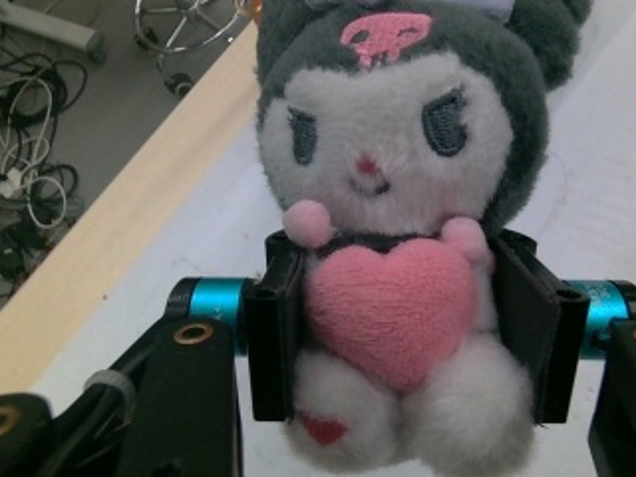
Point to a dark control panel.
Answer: Not in this picture
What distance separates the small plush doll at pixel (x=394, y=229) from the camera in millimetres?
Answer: 72
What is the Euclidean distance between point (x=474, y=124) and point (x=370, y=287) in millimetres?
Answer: 30
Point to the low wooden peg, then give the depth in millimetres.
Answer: Not in the image
